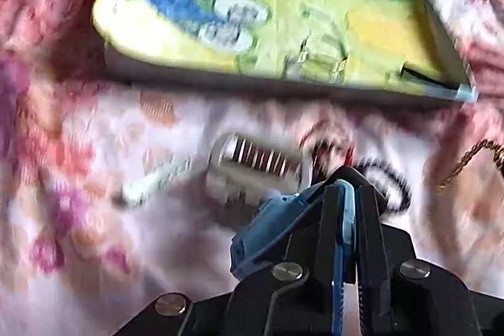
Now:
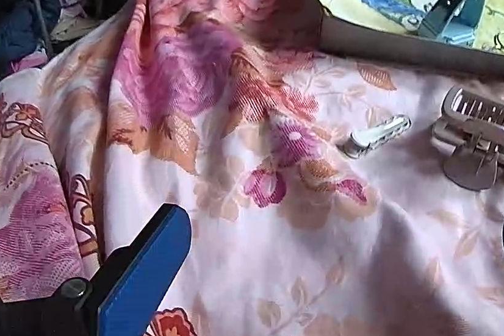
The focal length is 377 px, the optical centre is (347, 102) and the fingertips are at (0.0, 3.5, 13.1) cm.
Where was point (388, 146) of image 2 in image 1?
[164, 194]
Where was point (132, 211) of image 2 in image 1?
out of view
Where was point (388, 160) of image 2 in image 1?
[163, 212]
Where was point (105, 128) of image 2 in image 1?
out of view
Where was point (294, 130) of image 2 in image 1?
[64, 196]
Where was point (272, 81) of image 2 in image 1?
[53, 127]
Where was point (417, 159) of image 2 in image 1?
[191, 210]
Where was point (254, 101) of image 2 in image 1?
[30, 161]
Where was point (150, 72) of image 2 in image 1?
out of view
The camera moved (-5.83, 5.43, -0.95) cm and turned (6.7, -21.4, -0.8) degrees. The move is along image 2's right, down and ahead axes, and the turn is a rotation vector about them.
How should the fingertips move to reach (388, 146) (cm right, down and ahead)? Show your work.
Match in image 1: (164, 194)
Lens distortion: too large to triangulate
Depth by eye ≈ 23.8 cm
Right of the camera = (x − centre x) × depth ÷ focal length = (388 − 347) × 23.8 ÷ 377 = 2.6 cm
Down from the camera = (y − centre y) × depth ÷ focal length = (146 − 102) × 23.8 ÷ 377 = 2.8 cm
Offset = (right, down, depth) − fingertips = (2.6, 2.8, 23.8) − (0.0, 3.5, 13.1) = (2.6, -0.7, 10.7) cm
Between the fingers? no
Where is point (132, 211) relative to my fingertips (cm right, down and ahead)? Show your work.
Match in image 1: out of view, so can't triangulate
Depth by eye ≈ 15.0 cm
Right of the camera ≈ -10.0 cm
Down from the camera ≈ 5.1 cm
Offset = (right, down, depth) − fingertips = (-10.0, 5.1, 15.0) − (0.0, 3.5, 13.1) = (-10.0, 1.6, 1.9) cm
Between the fingers? no
